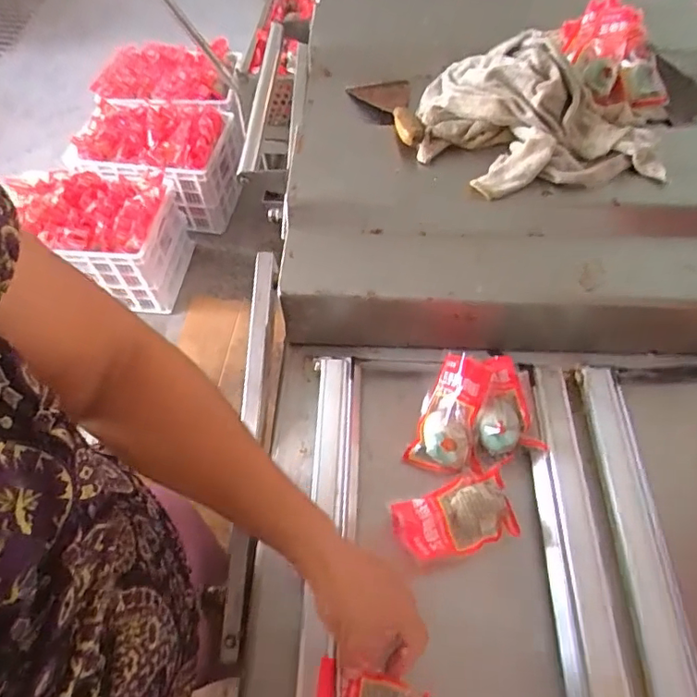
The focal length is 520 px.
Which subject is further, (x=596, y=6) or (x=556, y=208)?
(x=596, y=6)

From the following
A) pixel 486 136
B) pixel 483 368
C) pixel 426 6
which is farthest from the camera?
pixel 426 6

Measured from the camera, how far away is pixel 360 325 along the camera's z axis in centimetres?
59.8

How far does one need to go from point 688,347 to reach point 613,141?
0.846 ft

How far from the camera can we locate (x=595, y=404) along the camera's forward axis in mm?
574

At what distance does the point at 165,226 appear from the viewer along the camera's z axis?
1.596 meters

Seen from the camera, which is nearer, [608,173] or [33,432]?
[33,432]

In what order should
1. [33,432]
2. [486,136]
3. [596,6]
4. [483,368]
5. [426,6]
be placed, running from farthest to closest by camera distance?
[426,6] → [596,6] → [486,136] → [483,368] → [33,432]

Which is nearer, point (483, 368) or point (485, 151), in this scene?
point (483, 368)

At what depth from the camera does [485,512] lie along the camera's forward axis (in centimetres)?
49.2

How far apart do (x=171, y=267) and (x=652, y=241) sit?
4.405 ft

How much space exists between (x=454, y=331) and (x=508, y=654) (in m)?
0.331

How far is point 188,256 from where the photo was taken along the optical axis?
1.843 metres

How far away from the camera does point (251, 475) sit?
356 mm

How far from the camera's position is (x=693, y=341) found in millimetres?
610

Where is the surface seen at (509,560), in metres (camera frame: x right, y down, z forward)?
(0.164, 0.216, 0.530)

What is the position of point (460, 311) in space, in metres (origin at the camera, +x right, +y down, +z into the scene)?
(0.123, -0.041, 0.570)

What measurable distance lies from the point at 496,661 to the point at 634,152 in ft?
1.876

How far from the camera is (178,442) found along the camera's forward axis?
34.6 cm

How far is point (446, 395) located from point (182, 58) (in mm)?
1623

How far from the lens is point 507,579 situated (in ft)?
1.721

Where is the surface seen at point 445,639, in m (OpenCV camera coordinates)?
(0.096, 0.290, 0.520)

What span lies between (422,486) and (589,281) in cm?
28.7
